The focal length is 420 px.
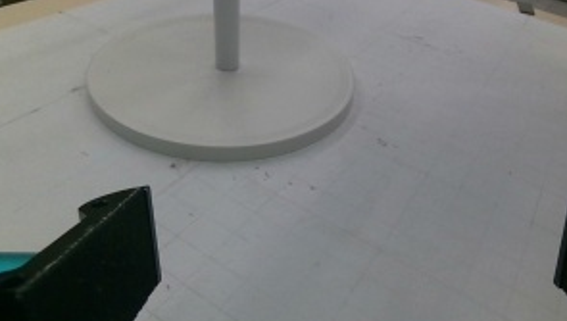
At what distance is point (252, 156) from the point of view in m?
0.28

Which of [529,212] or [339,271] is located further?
[529,212]

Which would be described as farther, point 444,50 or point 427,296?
point 444,50

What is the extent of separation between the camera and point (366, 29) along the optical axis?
474 mm

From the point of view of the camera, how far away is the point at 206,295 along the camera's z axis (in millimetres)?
198

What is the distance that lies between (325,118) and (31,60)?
0.807ft

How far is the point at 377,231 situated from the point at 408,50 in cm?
27.0

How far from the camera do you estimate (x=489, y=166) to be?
0.965 ft

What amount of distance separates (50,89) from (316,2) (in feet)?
1.07

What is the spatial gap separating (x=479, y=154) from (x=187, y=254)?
8.75 inches

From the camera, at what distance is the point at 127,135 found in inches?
11.11

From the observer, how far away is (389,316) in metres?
0.20

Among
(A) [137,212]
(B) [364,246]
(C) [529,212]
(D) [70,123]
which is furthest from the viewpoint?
(D) [70,123]

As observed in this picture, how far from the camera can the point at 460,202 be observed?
0.26 metres

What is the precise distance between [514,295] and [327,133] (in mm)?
161

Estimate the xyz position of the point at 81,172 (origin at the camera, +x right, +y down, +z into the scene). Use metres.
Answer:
(-0.120, 0.007, 0.259)

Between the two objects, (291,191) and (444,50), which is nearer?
(291,191)

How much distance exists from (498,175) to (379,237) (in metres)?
0.12

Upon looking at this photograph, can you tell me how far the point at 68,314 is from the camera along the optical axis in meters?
0.07

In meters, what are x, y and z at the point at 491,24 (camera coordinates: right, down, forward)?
(0.271, -0.178, 0.531)

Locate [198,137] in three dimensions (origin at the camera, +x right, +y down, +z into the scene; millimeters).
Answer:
(-54, -15, 275)

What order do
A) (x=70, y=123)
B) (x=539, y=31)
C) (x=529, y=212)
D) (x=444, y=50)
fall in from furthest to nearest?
1. (x=539, y=31)
2. (x=444, y=50)
3. (x=70, y=123)
4. (x=529, y=212)

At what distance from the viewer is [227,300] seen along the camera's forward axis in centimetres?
19.7
